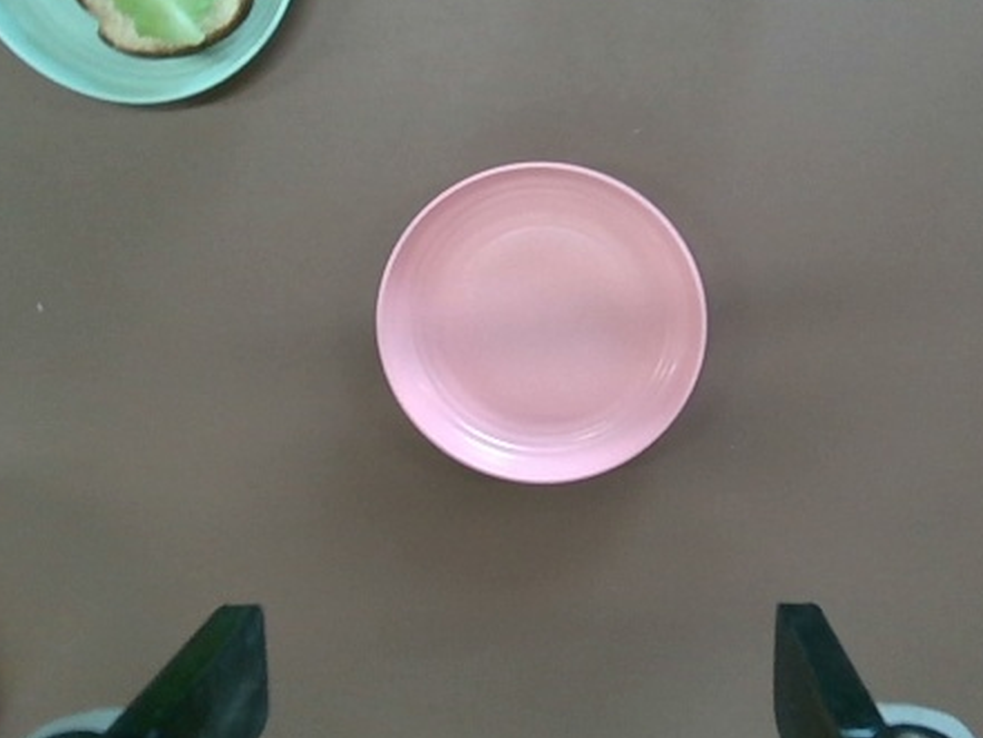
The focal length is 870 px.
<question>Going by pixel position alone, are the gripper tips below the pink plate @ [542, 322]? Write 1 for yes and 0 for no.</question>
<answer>1</answer>
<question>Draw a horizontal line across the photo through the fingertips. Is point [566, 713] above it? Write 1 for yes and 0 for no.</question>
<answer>0</answer>
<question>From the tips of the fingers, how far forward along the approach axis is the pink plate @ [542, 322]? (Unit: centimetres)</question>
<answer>Around 38.0 centimetres</answer>
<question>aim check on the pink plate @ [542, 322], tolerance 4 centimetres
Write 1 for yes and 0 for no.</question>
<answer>1</answer>
